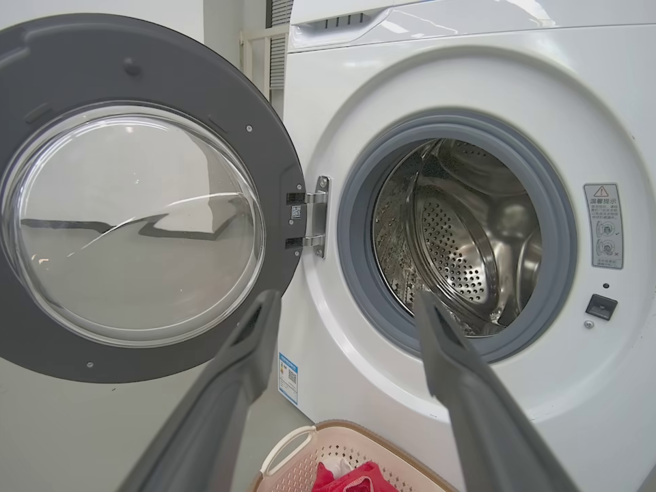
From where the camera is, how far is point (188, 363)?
523 millimetres

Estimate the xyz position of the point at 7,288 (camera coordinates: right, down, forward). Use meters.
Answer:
(-0.372, 0.048, 0.383)

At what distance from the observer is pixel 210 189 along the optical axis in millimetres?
457

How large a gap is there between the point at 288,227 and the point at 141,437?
0.552 metres

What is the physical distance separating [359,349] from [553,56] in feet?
1.567

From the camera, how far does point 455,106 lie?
407 millimetres

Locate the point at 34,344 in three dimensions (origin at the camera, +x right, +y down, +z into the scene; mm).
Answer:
(-369, 124, 410)

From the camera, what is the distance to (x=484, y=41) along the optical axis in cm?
36.0

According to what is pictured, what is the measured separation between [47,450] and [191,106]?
2.363ft

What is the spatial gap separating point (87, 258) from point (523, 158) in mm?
512

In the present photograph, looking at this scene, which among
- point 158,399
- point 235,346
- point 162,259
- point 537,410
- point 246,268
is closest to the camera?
point 235,346

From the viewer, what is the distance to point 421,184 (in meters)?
0.858

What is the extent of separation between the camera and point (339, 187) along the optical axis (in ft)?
1.835

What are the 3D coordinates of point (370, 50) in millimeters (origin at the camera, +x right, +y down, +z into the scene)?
(56, -258, 462)

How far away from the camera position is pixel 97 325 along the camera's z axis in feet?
1.445

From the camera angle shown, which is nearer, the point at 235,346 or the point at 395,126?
the point at 235,346

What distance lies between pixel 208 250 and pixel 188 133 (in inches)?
6.13

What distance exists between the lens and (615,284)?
0.317 metres

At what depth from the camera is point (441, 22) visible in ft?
1.289

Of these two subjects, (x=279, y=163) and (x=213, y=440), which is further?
(x=279, y=163)

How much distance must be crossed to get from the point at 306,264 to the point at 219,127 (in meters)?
0.276

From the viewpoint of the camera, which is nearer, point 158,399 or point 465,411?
point 465,411

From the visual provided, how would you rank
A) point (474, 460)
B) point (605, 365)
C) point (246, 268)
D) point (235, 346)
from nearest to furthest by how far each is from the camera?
1. point (474, 460)
2. point (235, 346)
3. point (605, 365)
4. point (246, 268)
